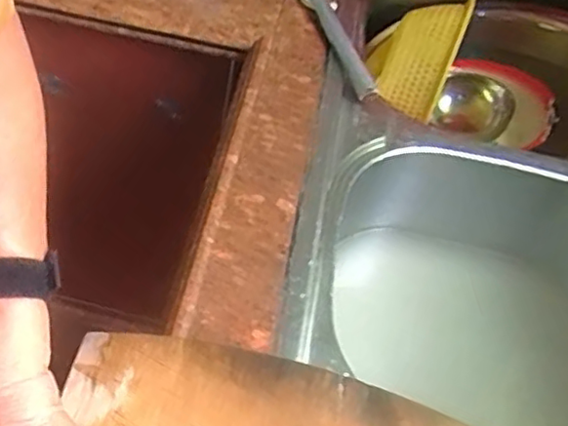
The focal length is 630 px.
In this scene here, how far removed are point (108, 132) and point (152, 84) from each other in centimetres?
9.2

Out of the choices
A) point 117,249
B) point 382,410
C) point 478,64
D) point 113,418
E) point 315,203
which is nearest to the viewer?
point 113,418

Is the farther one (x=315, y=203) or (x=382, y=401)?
(x=315, y=203)

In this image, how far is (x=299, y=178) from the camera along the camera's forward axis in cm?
57.9

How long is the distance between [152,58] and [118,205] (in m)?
0.202

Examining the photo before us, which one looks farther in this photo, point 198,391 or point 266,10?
point 266,10

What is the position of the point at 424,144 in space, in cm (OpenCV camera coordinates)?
(13.4, -6.6, 66.4)

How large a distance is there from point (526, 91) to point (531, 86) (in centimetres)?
2.1

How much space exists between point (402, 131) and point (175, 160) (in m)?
0.296

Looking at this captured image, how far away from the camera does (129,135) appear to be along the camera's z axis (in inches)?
32.07

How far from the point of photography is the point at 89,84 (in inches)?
31.59

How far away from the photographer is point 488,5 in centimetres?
92.0

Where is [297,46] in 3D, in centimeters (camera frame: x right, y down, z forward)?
(0.9, -17.9, 70.5)

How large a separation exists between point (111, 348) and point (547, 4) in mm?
775

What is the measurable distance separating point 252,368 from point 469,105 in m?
0.595

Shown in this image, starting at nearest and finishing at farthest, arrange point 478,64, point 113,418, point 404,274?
1. point 113,418
2. point 404,274
3. point 478,64

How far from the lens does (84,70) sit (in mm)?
795

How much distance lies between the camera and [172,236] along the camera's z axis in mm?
828

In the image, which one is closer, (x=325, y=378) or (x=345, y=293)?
(x=325, y=378)

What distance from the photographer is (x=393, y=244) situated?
0.735 meters

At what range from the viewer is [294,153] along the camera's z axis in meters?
0.598

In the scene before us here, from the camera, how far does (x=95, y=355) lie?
0.392 meters

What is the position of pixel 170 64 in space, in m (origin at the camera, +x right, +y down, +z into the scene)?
(-0.144, -0.182, 0.775)
